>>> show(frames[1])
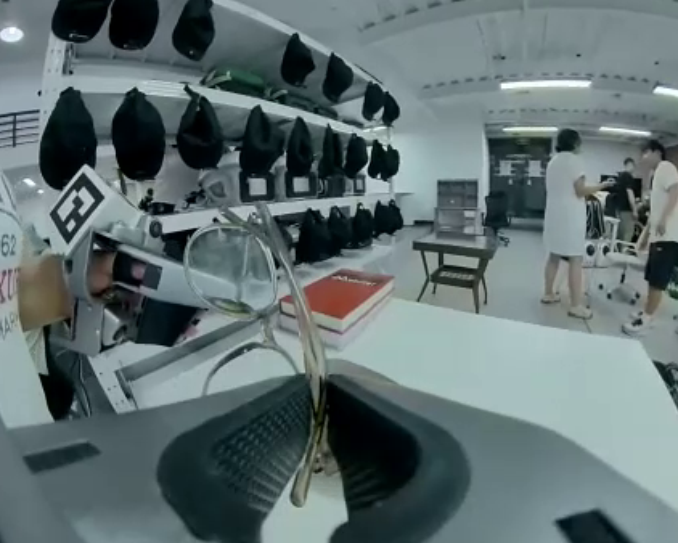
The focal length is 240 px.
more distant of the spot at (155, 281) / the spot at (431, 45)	spot at (431, 45)
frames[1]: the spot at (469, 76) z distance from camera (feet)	9.3
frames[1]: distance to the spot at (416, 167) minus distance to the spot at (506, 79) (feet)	6.6
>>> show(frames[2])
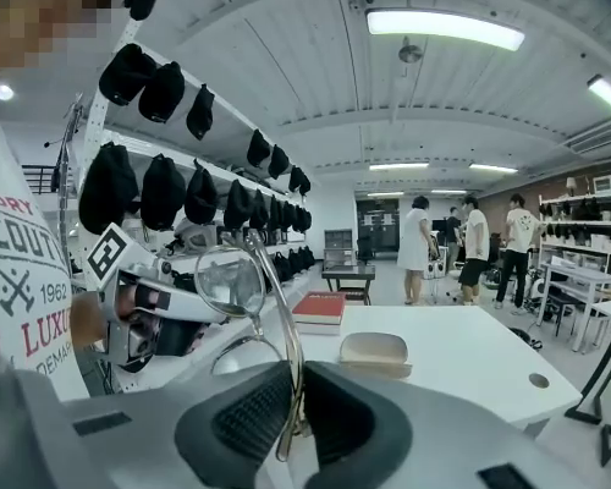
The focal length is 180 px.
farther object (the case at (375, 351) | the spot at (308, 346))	spot at (308, 346)
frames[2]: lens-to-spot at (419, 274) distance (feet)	7.8
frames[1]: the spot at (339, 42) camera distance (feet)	6.6
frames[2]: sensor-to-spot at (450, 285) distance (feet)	10.2
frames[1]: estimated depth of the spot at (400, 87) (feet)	10.5
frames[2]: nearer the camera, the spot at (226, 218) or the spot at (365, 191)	spot at (226, 218)
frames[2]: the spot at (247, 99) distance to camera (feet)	6.6
